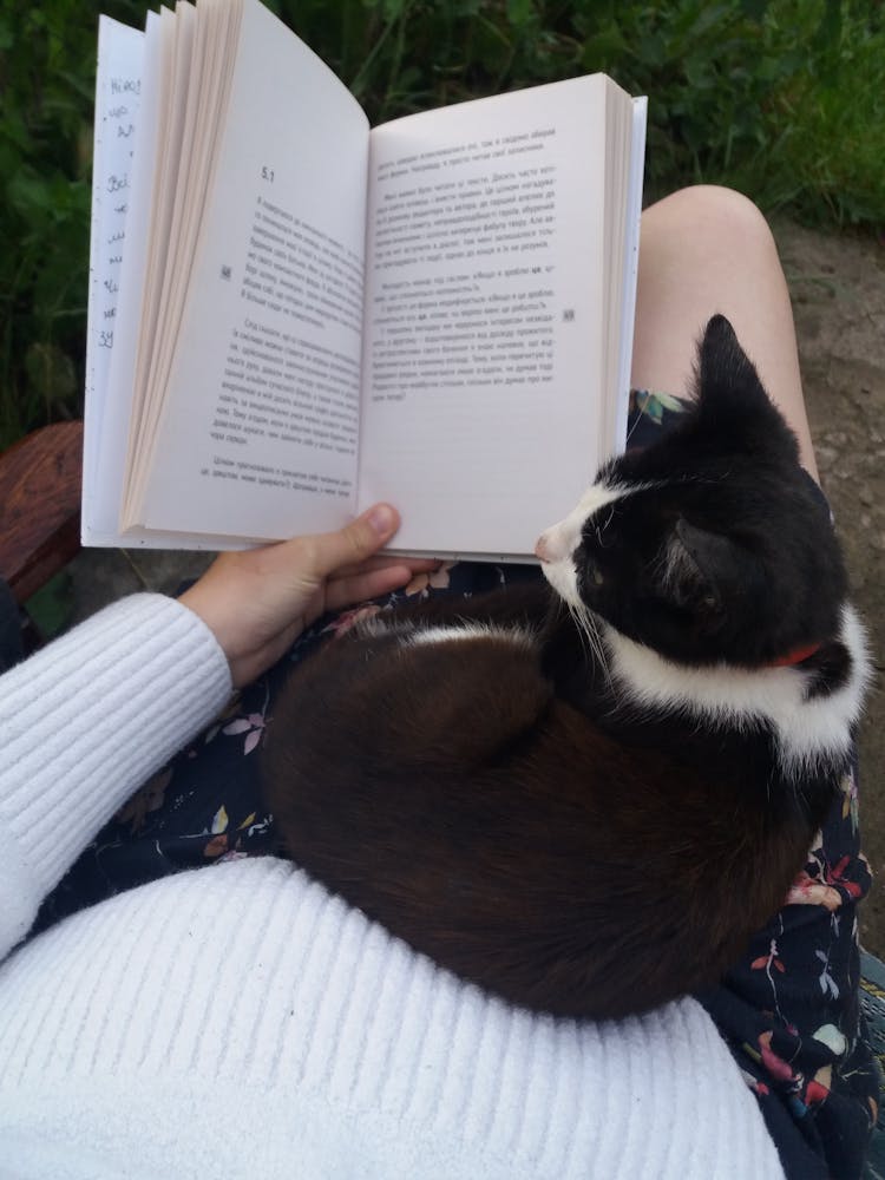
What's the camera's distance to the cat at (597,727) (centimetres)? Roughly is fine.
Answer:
45 centimetres
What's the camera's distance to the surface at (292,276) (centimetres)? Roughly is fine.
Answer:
49 centimetres
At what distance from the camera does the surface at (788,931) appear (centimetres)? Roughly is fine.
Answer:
45 centimetres
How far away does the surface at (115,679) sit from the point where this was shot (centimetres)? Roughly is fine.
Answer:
47 centimetres
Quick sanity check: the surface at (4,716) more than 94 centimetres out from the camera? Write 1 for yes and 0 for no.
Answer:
0
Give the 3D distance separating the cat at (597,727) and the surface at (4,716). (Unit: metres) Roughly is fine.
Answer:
0.25 metres
